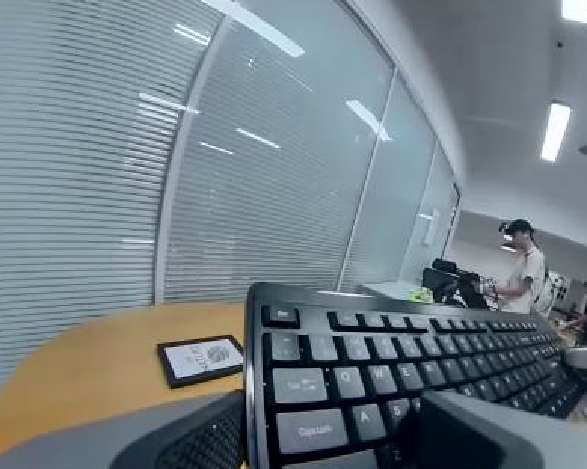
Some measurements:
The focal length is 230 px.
Can you see whether the surface at (334, 266) or the surface at (193, 326) is farther from the camera? Reply in plain English. -> The surface at (334, 266) is further away.
Which is nearer to us in this shot, the surface at (233, 338) or the surface at (166, 377)? Reply in plain English. -> The surface at (166, 377) is closest.
the depth at the surface at (279, 228)? A rough figure will do. Reply in plain English. -> About 106cm.
How far is the surface at (193, 326) from the surface at (237, 100)? A rough figure will do. Reply in plain English. -> Best guess: 77cm.
Is the surface at (237, 100) or the surface at (448, 223) the nearer one? Reply in plain English. -> Closer: the surface at (237, 100)
Estimate, in the real 3D scene, the distance from the surface at (279, 228) to the surface at (233, 338). A rough figure will do. Reply in plain English. -> Roughly 59cm.
